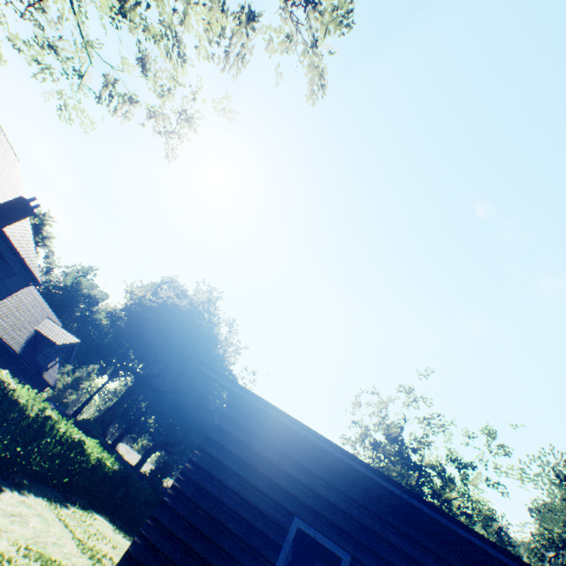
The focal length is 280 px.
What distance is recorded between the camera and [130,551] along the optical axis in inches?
168

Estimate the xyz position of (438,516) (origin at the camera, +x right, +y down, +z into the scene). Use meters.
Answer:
(2.26, 3.39, 4.11)

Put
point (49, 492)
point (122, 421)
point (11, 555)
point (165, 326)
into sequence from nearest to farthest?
point (11, 555), point (49, 492), point (165, 326), point (122, 421)

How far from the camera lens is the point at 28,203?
16.2 metres

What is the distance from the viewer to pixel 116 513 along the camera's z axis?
816 inches

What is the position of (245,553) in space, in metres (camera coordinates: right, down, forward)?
(-0.59, 4.24, 4.45)

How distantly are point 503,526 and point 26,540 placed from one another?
267 ft

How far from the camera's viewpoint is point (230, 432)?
558cm

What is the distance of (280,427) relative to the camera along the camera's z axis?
17.4 ft

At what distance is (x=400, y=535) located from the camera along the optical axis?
4871 millimetres

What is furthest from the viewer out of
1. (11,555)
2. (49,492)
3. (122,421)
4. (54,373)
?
(122,421)

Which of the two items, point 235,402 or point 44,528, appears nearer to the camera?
point 235,402

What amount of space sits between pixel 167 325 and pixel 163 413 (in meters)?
20.9

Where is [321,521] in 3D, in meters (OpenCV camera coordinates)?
(0.66, 4.08, 4.85)

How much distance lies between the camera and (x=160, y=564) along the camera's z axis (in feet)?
13.9

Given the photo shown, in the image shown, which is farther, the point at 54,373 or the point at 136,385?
the point at 136,385

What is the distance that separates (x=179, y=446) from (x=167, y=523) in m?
70.8

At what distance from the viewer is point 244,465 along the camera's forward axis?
5.23 metres

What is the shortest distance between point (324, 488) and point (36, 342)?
26983 mm

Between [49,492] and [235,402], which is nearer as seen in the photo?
[235,402]

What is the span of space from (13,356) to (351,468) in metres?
25.6

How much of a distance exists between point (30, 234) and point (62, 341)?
896 cm

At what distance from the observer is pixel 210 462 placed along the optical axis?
520cm
